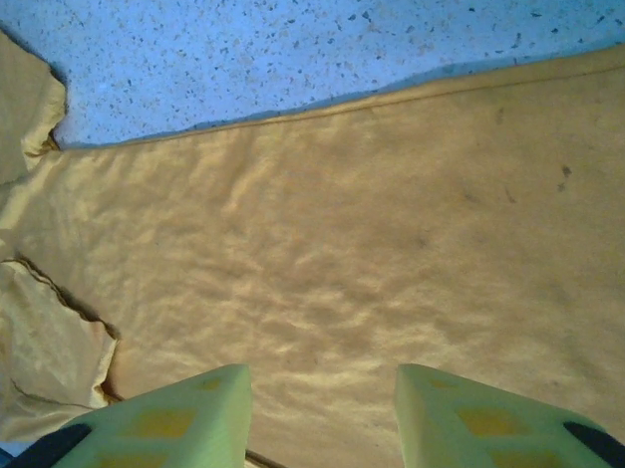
Q: What distance separates the spot at pixel [383, 248] from the camera?
A: Depth: 199 mm.
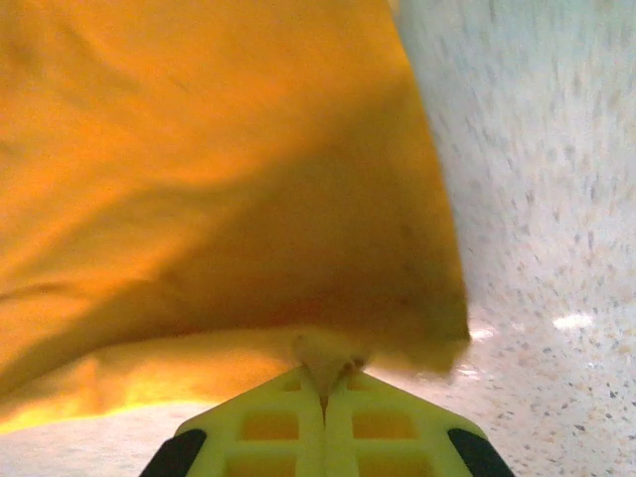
Q: What distance separates the spot at pixel [131, 268] from the camera?
A: Depth: 221 mm.
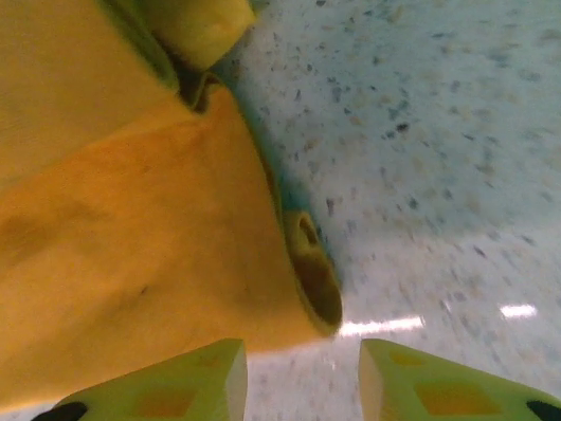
Q: What distance separates the spot at pixel [157, 308] from the camera?
A: Depth: 128 mm.
